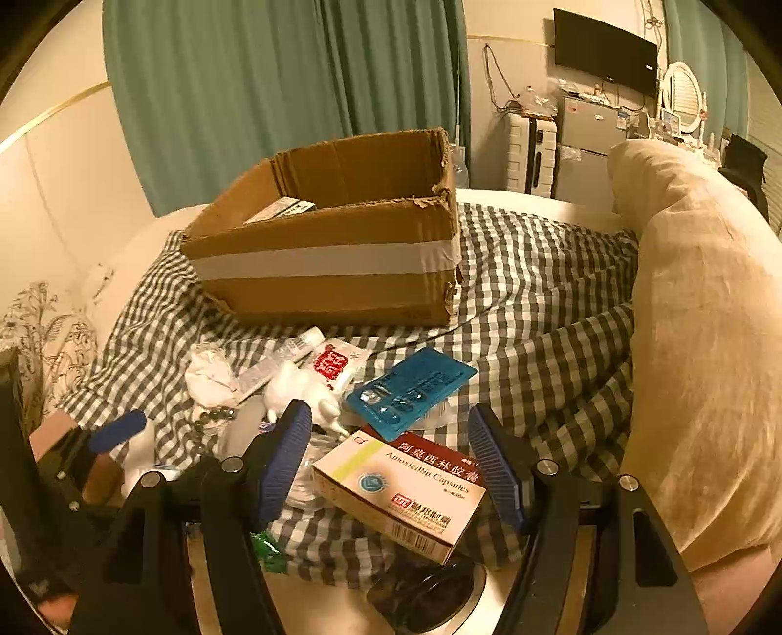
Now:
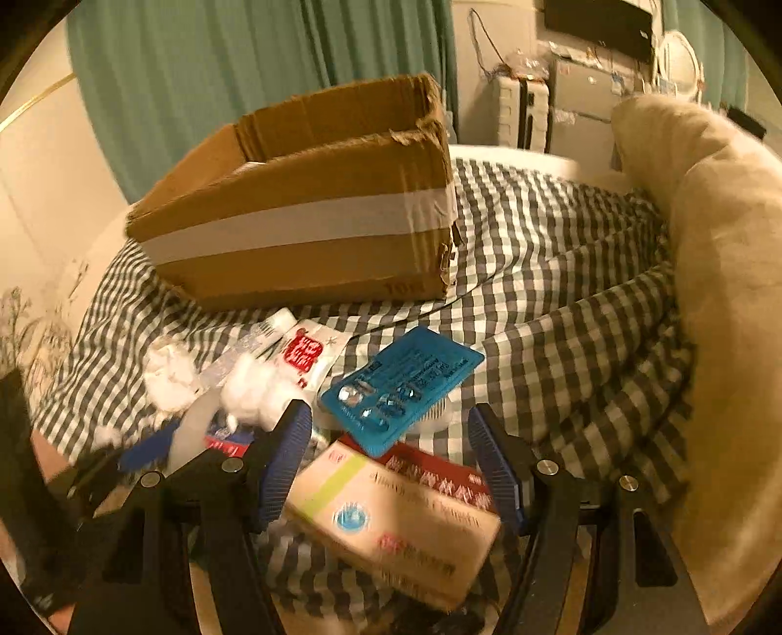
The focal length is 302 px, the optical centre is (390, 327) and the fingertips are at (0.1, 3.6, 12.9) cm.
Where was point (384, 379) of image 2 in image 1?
[398, 385]
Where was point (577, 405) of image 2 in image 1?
[553, 412]
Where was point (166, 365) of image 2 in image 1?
[206, 367]
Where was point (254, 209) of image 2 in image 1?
[296, 246]
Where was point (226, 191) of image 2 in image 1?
[274, 229]
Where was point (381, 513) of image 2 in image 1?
[394, 480]
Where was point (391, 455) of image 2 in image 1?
[402, 441]
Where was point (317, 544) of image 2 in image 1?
[337, 515]
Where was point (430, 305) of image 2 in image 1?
[436, 331]
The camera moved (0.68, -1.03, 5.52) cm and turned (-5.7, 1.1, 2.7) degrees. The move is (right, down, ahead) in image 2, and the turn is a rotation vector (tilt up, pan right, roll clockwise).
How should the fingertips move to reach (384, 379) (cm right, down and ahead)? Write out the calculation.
Same point in image 1: (398, 385)
Lens distortion: small
With the camera's turn undone = (398, 385) rotated by (5.7, -1.1, -2.7) degrees = (394, 354)
Shift in y = 354 − 379 = -25 px
Pixels from centre = 354 − 327 = 27 px
Depth = (focal length × move down − pixels from centre × move ahead) ÷ shift = (302 × (-1.03) − 27 × 5.52) ÷ (-25) = (-311.06 − 149.04) ÷ (-25) = -460.1 ÷ (-25) = 18.4 cm
Right of the camera = (x − centre x) × depth ÷ focal length = (384 − 390) × 18.4 ÷ 302 = -0.4 cm
Down from the camera = (y − centre y) × depth ÷ focal length = (379 − 327) × 18.4 ÷ 302 = 3.2 cm
From the fingertips = (right, down, depth) − fingertips = (-0.4, 3.2, 18.4) − (0.1, 3.6, 12.9) = (-0.5, -0.4, 5.5) cm
Between the fingers? no
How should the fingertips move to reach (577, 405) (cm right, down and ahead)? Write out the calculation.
Same point in image 1: (553, 412)
Lens distortion: too large to triangulate
Estimated depth ≈ 16.7 cm
Right of the camera ≈ 12.4 cm
Down from the camera ≈ 5.2 cm
From the fingertips = (right, down, depth) − fingertips = (12.4, 5.2, 16.7) − (0.1, 3.6, 12.9) = (12.3, 1.6, 3.8) cm
Between the fingers? no
